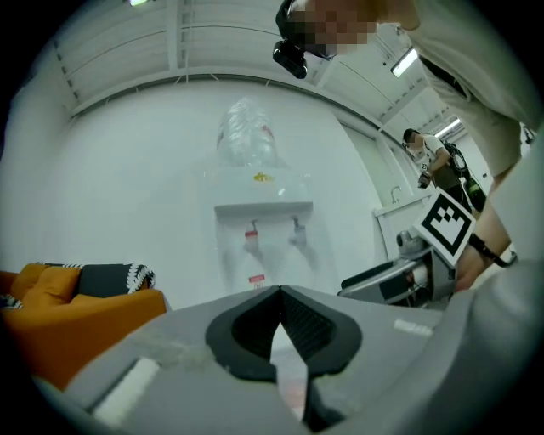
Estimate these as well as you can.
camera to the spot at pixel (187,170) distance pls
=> 619 mm
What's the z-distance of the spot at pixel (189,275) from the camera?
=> 488 mm
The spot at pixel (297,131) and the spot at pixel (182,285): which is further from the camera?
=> the spot at pixel (297,131)
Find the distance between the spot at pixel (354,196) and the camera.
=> 840 mm
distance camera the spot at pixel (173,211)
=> 551 mm
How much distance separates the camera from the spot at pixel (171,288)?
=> 449 mm
